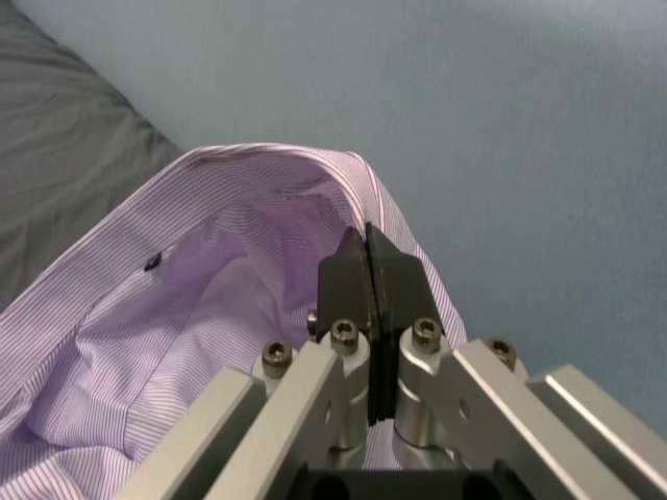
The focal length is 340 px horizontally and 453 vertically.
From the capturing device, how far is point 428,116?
0.403 meters

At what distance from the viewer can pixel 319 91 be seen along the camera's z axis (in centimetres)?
47.4

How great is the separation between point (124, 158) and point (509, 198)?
1.852ft

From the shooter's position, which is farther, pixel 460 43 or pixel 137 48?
pixel 137 48

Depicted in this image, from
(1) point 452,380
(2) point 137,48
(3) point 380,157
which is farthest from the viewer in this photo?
(2) point 137,48

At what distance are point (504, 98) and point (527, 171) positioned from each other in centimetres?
6.4

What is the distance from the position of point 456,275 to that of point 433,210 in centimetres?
6.9

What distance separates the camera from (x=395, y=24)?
0.397 meters

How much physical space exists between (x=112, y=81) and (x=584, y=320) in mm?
901

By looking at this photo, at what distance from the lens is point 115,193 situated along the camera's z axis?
1.559 feet

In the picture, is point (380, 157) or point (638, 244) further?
point (380, 157)

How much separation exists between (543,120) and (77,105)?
0.732 m

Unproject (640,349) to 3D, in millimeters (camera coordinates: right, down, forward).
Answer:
(323, 76, 349)

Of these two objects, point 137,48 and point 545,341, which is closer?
point 545,341

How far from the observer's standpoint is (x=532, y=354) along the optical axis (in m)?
0.405

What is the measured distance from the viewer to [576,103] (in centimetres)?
32.5

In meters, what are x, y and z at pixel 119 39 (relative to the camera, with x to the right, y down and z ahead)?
(-0.431, -0.327, 0.686)

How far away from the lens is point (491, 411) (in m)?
0.069

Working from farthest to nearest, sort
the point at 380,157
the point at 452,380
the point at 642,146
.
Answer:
the point at 380,157, the point at 642,146, the point at 452,380

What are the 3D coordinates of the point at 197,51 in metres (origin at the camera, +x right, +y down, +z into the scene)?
(-0.231, -0.262, 0.586)

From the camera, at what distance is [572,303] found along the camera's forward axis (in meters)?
0.371

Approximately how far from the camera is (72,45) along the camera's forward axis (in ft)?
2.540

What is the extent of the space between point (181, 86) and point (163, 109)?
0.073m
